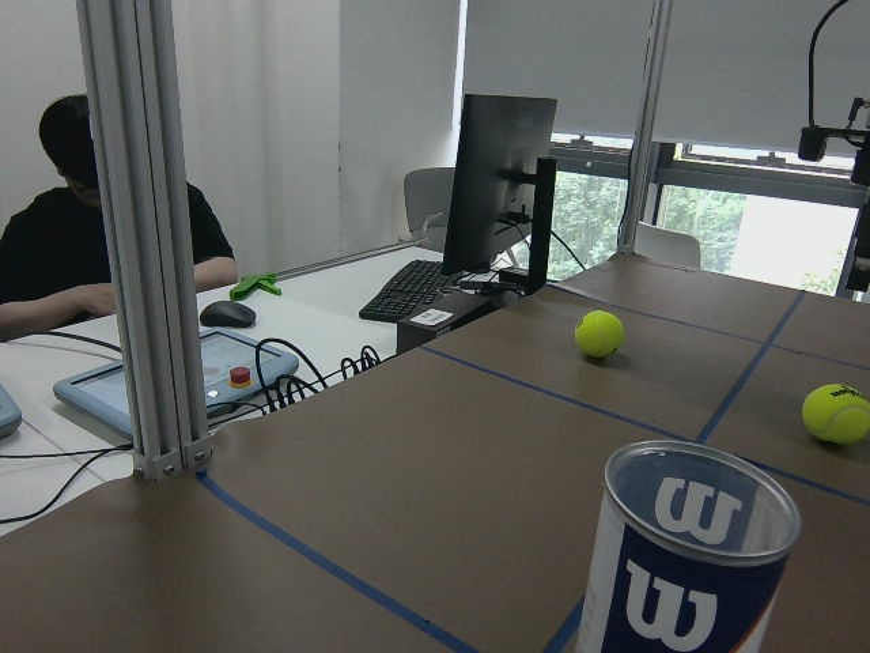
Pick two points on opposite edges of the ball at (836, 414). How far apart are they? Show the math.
Real span ~ 6.5 cm
Endpoints: (836, 384), (836, 442)
Apparent span = 442 - 384 = 58 px
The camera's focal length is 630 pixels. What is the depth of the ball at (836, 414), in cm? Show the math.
Depth = focal length * real span / apparent span = 630 * 6.5 / 58 = 70.6 cm
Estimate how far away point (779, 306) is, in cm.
119.6
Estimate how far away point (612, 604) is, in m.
0.261
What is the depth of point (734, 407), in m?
0.795
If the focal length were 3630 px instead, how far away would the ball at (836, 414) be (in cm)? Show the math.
Depth = focal length * real span / apparent span = 3630 * 6.5 / 58 = 406.8 cm
